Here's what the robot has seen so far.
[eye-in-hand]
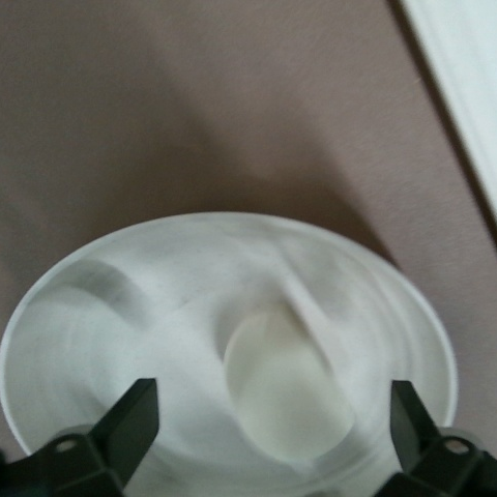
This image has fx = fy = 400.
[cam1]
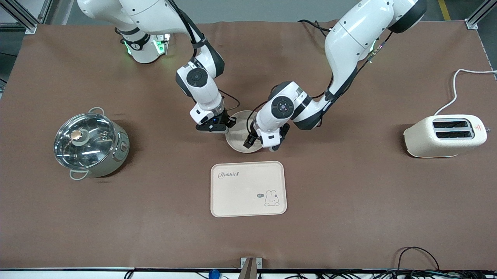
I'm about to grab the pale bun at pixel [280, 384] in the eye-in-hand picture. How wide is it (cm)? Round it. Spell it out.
five centimetres

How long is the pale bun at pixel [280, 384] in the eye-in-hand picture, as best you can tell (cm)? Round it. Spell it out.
seven centimetres

